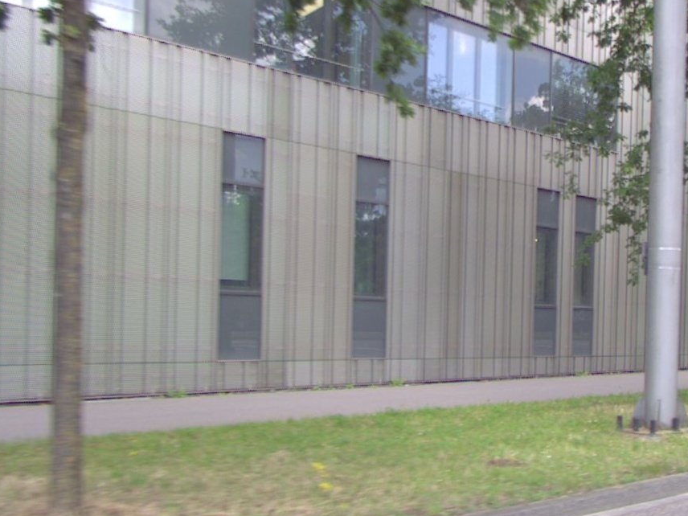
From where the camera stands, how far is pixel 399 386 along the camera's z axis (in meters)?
14.8

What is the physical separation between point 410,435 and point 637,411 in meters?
2.87

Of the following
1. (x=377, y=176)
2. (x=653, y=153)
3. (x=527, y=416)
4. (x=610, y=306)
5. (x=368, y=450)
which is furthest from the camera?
(x=610, y=306)

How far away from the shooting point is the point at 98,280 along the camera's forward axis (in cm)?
1262

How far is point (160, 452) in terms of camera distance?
820 cm

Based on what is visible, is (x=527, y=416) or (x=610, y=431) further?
(x=527, y=416)

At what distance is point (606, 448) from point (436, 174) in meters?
8.82

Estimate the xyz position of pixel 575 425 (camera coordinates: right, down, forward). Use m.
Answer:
(2.96, 2.06, 9.83)

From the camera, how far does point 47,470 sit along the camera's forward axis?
7554 mm

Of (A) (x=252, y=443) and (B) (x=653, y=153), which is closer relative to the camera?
(A) (x=252, y=443)

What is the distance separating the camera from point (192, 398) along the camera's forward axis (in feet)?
41.3

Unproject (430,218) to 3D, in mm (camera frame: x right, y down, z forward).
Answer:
(1757, -776, 15969)

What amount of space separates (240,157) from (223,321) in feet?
8.76

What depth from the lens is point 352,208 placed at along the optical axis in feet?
55.9

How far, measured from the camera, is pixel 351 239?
17106 mm

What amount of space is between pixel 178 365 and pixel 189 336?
18.7 inches

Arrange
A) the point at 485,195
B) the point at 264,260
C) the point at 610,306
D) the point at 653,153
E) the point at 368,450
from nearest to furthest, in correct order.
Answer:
1. the point at 368,450
2. the point at 653,153
3. the point at 264,260
4. the point at 485,195
5. the point at 610,306

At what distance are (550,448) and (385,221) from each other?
26.3 ft

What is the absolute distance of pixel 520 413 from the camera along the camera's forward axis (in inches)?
448

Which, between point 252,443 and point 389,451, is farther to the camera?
point 252,443

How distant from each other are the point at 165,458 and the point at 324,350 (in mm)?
6818

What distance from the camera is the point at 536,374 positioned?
56.8 feet

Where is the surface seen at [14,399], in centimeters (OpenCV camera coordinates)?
(-458, 193, 1193)
